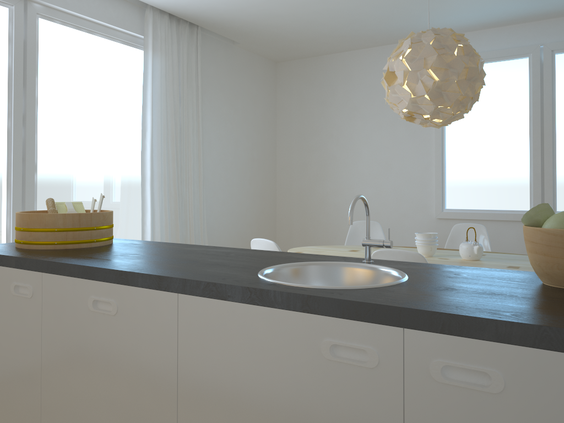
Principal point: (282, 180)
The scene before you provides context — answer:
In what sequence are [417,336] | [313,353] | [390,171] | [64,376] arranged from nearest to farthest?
[417,336], [313,353], [64,376], [390,171]

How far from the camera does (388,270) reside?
141cm

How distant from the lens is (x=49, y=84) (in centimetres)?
347

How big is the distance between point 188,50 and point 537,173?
333cm

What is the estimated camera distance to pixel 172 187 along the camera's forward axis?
4.21 m

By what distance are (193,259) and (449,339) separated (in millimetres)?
928

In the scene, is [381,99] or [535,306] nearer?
[535,306]

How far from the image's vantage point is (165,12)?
13.8 feet

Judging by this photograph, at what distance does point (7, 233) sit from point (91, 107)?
1123 mm

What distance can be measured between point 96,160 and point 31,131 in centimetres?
57

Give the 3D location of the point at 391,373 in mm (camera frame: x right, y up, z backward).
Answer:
(218, -382, -967)

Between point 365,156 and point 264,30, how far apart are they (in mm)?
1696

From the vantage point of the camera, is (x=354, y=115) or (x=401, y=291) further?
(x=354, y=115)

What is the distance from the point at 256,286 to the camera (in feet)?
3.80

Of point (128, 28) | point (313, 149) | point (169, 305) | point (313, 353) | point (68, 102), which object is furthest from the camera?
point (313, 149)

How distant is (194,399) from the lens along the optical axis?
1238 millimetres

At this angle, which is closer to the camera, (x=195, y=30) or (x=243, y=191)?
(x=195, y=30)

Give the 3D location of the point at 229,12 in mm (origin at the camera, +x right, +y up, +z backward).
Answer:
(-454, 1447, -4204)

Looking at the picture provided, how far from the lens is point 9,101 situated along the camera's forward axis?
3.21m

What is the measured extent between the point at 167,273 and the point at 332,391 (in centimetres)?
55

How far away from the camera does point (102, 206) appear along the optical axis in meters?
3.84

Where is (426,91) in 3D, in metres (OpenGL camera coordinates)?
(0.87, 0.54, -2.94)

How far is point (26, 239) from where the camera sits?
1884mm
